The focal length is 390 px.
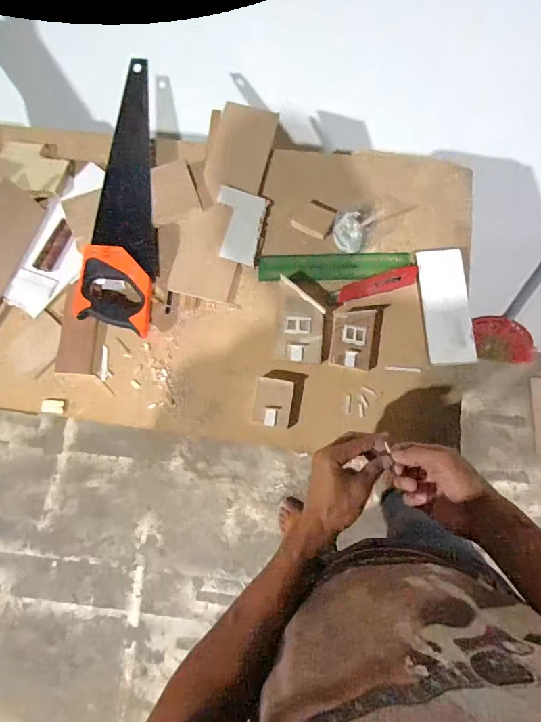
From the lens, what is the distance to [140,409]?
24.36 inches

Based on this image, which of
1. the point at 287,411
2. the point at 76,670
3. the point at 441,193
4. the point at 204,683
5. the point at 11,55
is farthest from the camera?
the point at 76,670

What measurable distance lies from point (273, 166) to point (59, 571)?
4.445 ft

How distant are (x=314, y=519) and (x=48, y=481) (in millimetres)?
1282

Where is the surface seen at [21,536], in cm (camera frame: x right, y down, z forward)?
(-83.5, 58.6, 132.1)

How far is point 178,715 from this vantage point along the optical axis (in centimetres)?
31.7

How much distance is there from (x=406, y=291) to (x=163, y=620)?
1297mm

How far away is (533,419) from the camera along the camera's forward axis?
1379 mm

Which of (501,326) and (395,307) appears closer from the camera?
(395,307)

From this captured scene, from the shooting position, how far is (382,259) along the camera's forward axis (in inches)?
26.44

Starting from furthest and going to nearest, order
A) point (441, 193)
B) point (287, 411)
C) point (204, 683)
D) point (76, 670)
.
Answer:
point (76, 670)
point (441, 193)
point (287, 411)
point (204, 683)

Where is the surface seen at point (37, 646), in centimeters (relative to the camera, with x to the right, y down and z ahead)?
(-77.6, 94.9, 131.3)

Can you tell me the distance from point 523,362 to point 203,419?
4.191ft

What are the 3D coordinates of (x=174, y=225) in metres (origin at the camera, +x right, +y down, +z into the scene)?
(-0.166, -0.234, 0.682)

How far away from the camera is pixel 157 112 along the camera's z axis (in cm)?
101.0

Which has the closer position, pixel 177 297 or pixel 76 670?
pixel 177 297

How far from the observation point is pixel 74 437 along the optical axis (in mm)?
1384

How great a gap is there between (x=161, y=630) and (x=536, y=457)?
1.381m

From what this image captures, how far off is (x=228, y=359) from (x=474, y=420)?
1.131m

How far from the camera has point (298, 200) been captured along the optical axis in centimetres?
70.7

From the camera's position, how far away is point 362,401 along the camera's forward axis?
2.015 ft

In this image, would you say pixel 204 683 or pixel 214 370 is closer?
pixel 204 683

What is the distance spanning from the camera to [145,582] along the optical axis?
1.305m
